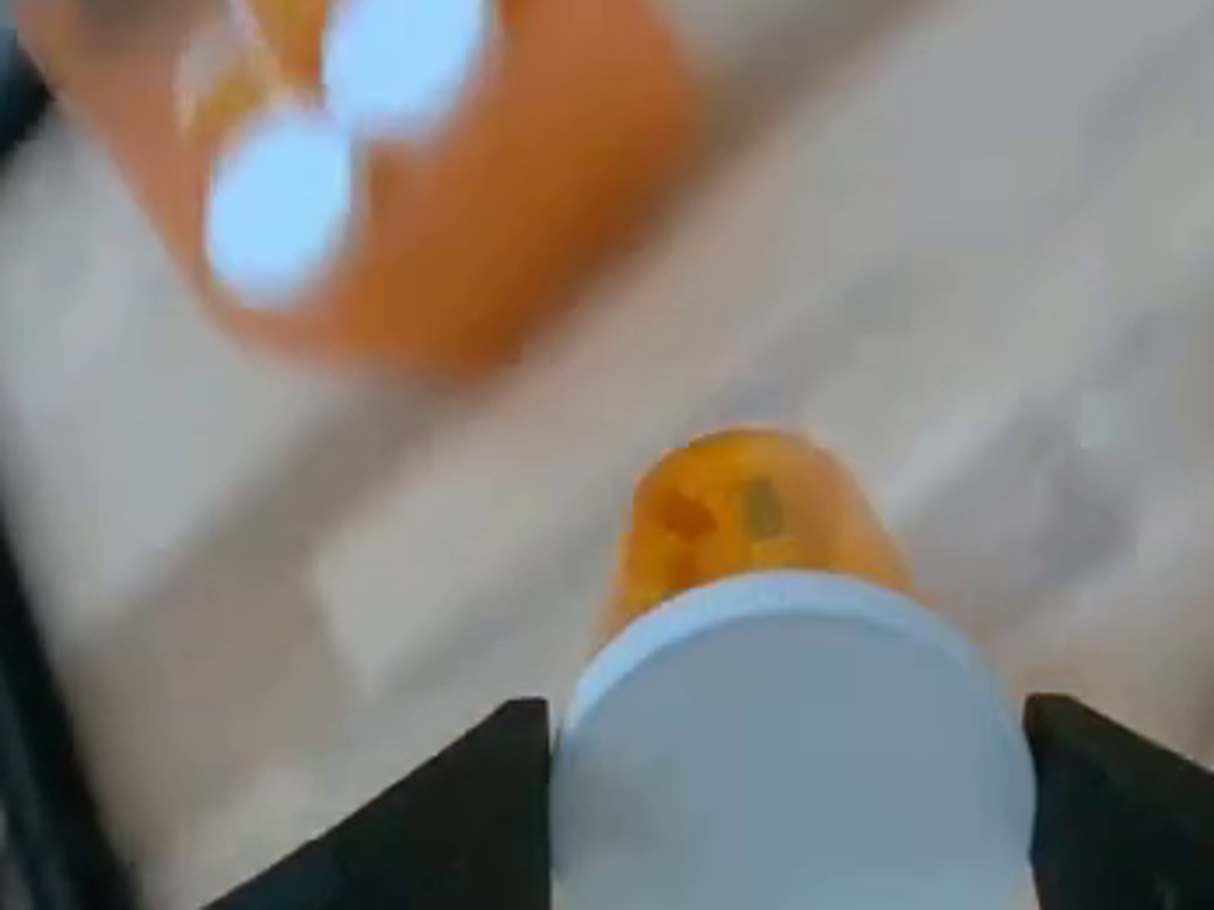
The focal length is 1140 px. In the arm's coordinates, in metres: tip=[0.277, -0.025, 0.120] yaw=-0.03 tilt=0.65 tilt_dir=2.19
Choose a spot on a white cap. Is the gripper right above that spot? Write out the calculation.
White cap: pixel (795, 792)
Spot straight below the gripper: (801, 754)
Offset right in the image ~ 0.001 m
Offset up in the image ~ -0.004 m
Image right, in the arm's axes = (cos(yaw), sin(yaw)) = (cos(-0.03), sin(-0.03)) = (1.000, -0.030)
Image up, in the arm's axes = (-sin(yaw), cos(yaw)) = (0.030, 1.000)
Move = offset right * image right + offset up * image up = 0.001 * (1.000, -0.030) + (-0.004) * (0.030, 1.000) = (0.001, -0.004) m
New position = tip + move = (0.277, -0.025) + (0.001, -0.004) = (0.278, -0.029) m
Distance to move = sqrt(0.001**2 + (-0.004)**2) = 0.004 m
Lined up (within 0.02 m)? 0.004 < 0.02, so yes
